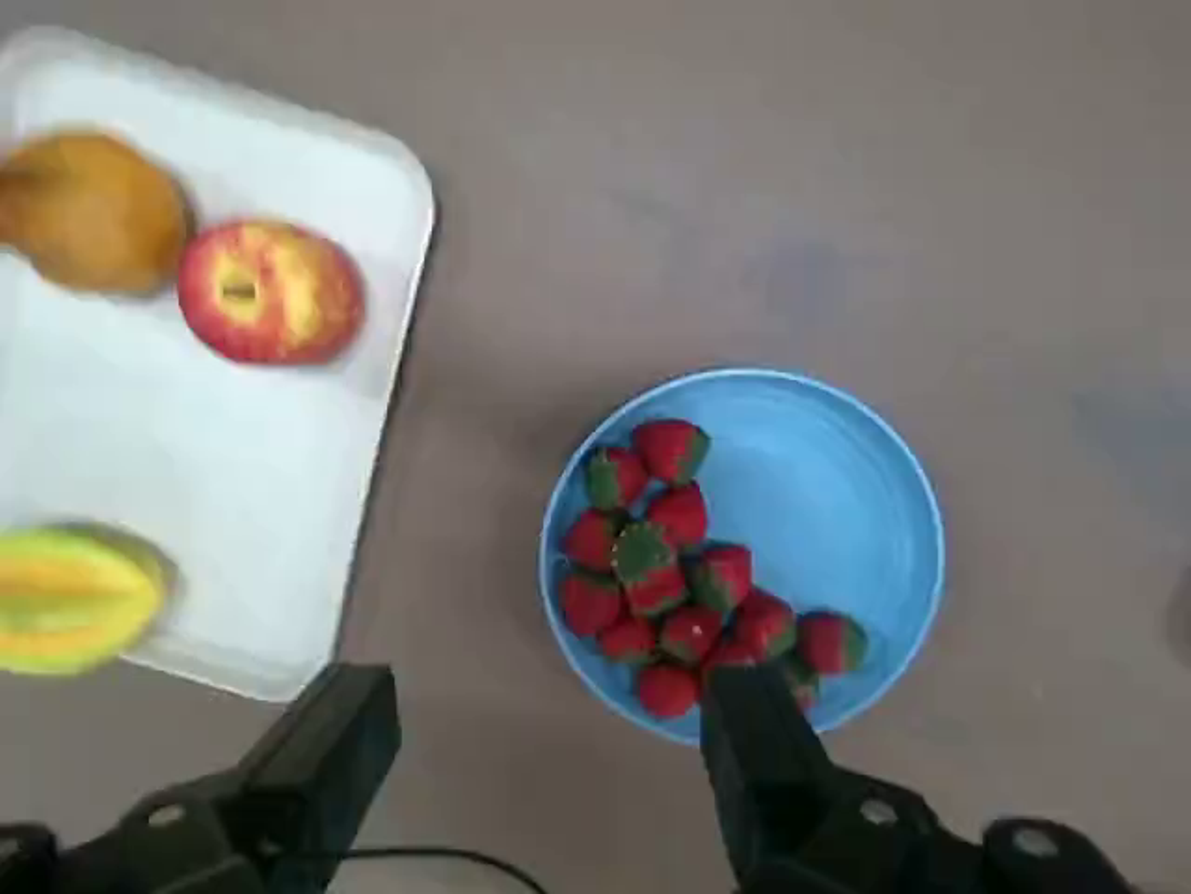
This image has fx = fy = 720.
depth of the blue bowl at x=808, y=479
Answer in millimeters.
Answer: The depth is 367 millimeters.
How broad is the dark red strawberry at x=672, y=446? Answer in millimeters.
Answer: Just about 36 millimeters.
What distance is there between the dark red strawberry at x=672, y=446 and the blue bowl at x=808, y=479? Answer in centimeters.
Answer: Around 7.8 centimeters.
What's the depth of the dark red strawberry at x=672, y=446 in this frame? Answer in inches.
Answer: Looks like 13.5 inches.
